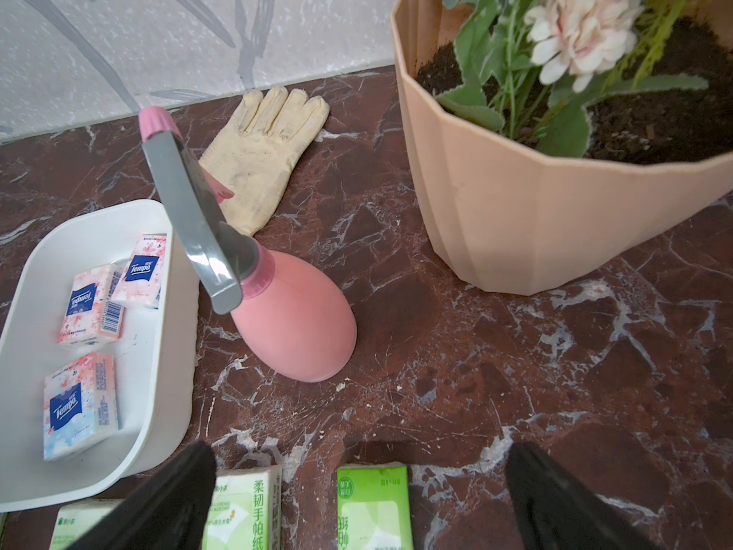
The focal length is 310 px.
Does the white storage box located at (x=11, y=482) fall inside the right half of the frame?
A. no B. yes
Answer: A
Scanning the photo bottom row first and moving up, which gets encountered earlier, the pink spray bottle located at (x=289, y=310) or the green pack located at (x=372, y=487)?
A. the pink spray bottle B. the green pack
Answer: B
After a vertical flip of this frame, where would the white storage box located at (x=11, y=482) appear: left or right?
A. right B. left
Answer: B
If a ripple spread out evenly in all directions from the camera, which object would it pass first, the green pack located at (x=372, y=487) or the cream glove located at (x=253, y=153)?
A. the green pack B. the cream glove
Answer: A
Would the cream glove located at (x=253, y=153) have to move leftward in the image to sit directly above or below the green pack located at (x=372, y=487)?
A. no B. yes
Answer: A
